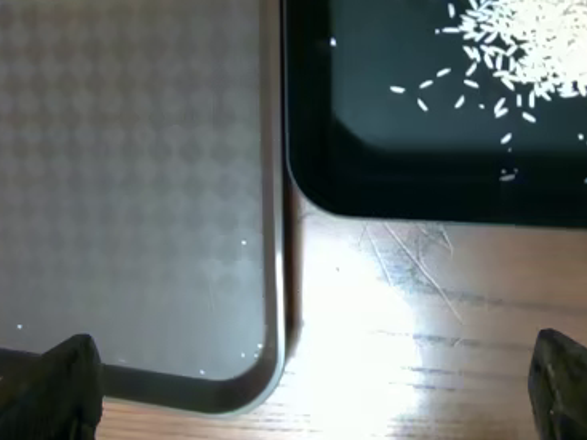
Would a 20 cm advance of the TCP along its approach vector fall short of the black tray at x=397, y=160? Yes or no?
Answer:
No.
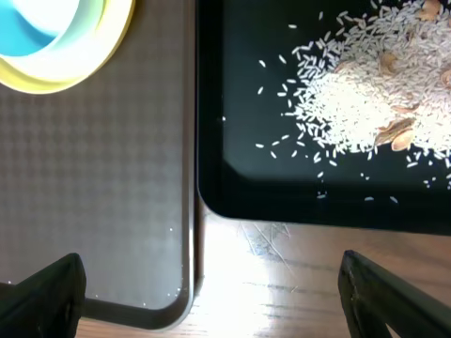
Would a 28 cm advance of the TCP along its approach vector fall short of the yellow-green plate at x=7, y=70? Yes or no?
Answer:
No.
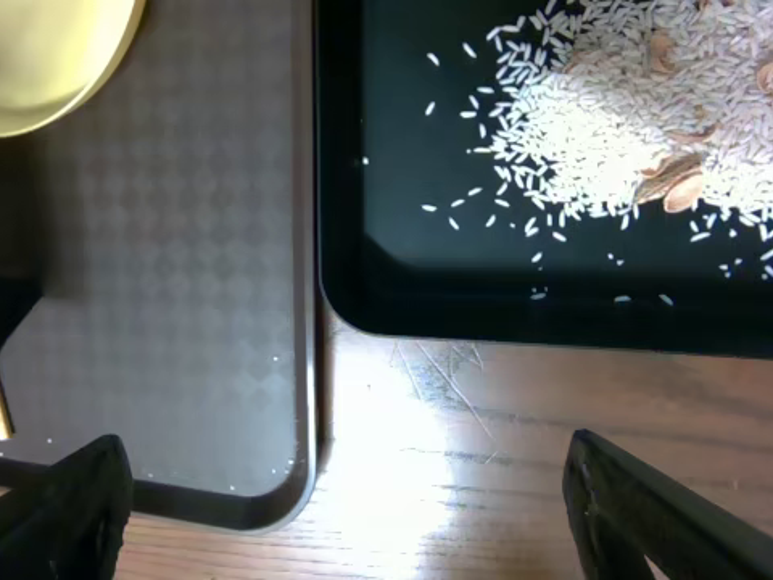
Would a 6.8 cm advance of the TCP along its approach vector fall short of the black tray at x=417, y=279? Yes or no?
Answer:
Yes.
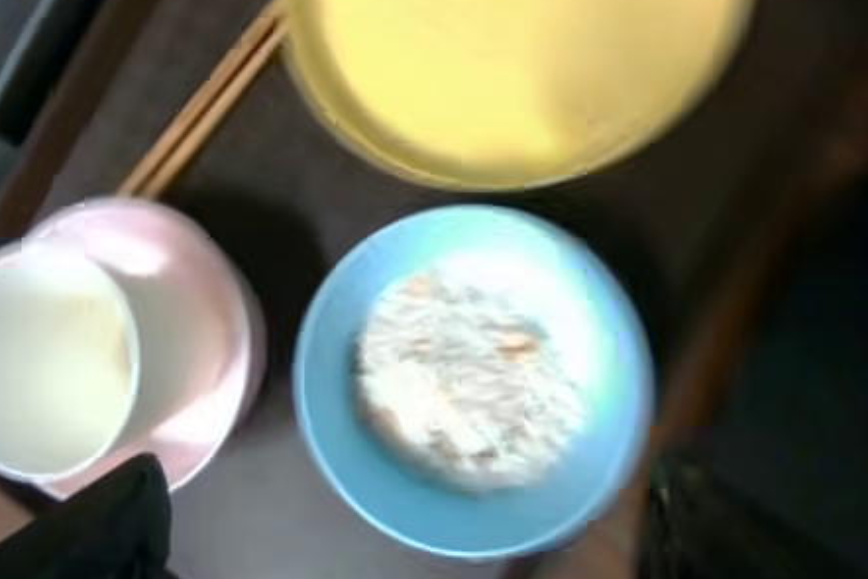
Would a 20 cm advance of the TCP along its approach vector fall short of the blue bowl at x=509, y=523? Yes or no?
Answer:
No.
